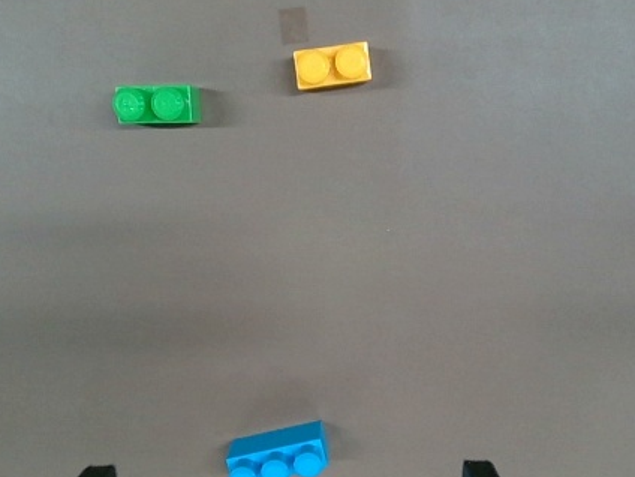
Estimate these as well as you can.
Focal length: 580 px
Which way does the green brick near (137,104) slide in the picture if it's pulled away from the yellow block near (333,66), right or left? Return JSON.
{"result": "left"}

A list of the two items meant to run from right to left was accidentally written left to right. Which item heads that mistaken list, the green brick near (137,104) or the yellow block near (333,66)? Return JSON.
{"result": "the green brick"}

